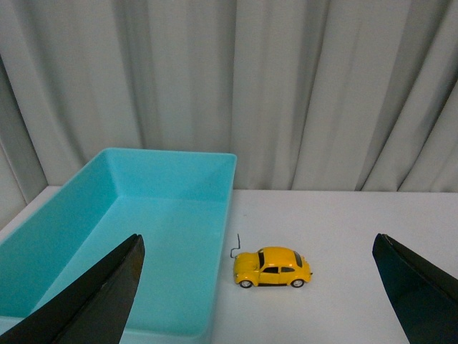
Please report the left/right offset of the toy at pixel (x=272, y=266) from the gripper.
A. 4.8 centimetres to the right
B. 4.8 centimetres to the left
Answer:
A
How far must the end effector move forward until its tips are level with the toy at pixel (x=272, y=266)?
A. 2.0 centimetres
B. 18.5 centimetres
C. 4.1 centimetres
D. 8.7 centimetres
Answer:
B
